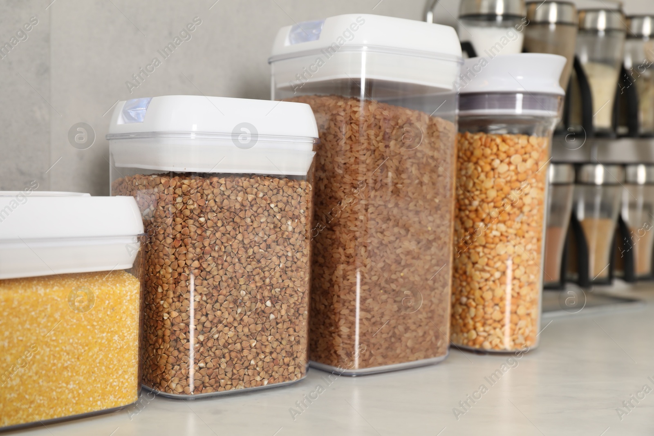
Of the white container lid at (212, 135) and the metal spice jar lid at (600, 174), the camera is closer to the white container lid.
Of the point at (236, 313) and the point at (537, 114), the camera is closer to the point at (236, 313).
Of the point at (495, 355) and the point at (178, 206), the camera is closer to the point at (178, 206).
